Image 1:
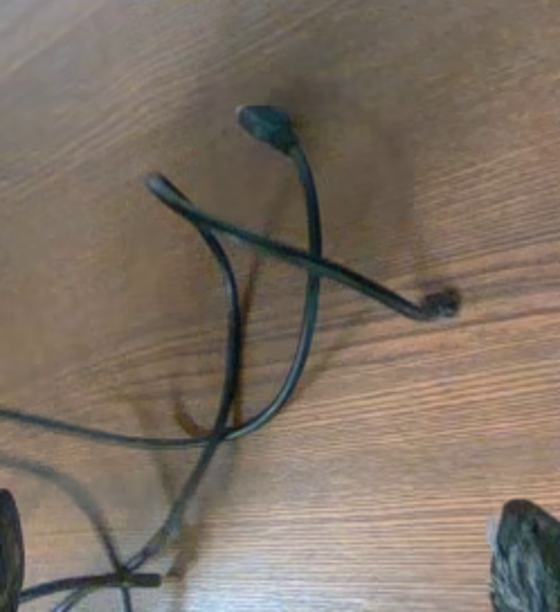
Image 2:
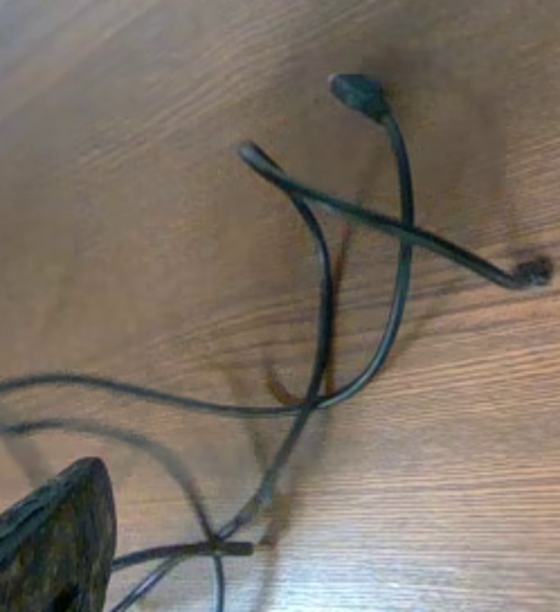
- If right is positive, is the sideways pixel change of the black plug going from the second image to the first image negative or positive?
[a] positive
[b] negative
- [b]
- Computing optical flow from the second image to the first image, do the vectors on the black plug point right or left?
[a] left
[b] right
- [a]
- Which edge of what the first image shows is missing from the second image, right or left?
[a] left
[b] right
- [b]
